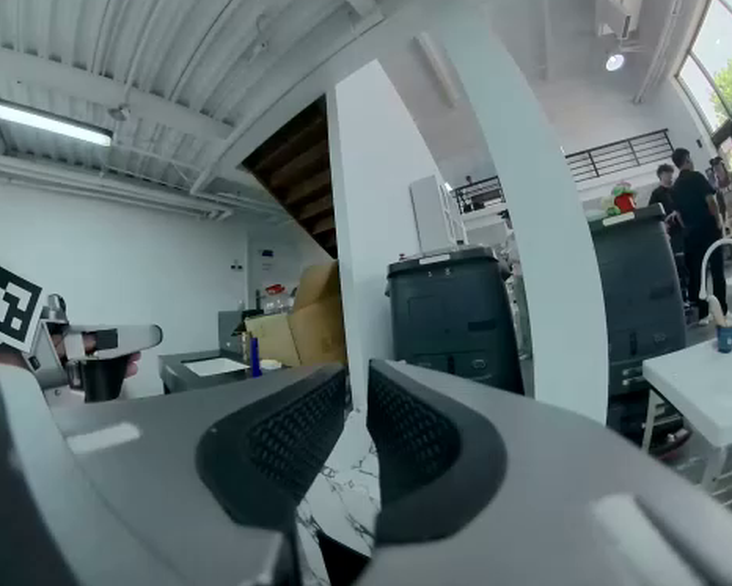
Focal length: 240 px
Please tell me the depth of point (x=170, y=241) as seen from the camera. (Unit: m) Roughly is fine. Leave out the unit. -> 2.6
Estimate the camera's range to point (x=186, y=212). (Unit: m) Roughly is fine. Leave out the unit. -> 2.7
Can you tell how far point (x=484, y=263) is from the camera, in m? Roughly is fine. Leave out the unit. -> 1.0
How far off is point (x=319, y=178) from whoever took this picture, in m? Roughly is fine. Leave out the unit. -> 2.3
